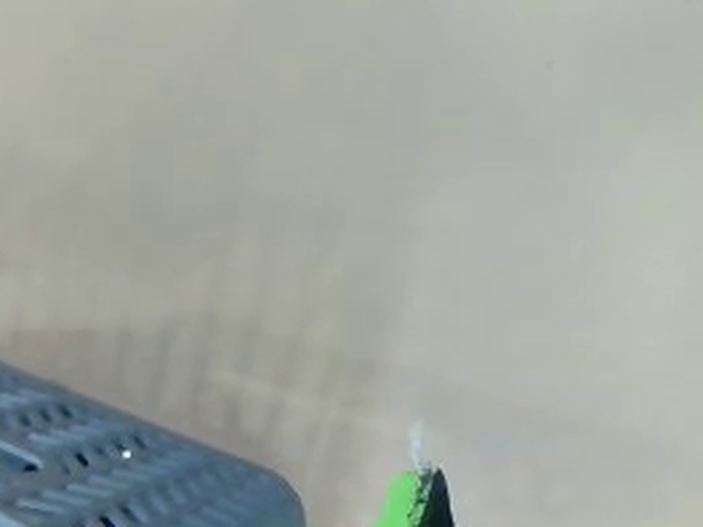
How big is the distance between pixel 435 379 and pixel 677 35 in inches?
5.49

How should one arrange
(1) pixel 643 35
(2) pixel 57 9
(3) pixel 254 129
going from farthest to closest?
(2) pixel 57 9 → (3) pixel 254 129 → (1) pixel 643 35

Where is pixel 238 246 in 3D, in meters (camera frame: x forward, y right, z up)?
(0.345, -0.041, 0.006)

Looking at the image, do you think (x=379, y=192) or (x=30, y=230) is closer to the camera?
(x=379, y=192)

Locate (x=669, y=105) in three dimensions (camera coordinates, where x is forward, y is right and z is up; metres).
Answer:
(0.295, 0.101, 0.050)

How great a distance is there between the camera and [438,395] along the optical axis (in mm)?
323

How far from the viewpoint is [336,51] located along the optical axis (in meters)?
0.330

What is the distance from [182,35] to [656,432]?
0.219 m

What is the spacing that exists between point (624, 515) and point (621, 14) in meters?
0.166

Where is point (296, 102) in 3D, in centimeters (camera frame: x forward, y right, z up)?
(33.5, -2.0, 5.6)

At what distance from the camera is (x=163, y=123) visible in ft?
1.158

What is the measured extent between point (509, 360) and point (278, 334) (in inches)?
3.25

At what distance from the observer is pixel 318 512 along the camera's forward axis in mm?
339

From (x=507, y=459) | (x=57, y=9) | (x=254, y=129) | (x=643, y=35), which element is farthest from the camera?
(x=57, y=9)

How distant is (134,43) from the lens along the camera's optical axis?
356 millimetres

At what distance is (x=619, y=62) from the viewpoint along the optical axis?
29.9cm

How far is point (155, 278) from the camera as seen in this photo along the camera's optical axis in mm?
356

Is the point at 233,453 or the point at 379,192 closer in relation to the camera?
the point at 379,192

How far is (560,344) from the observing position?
1.015ft

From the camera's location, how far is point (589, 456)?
1.009ft

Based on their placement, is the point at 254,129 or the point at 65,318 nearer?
the point at 254,129

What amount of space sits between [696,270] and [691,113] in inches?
2.00

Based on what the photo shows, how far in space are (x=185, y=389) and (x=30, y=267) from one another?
83 mm
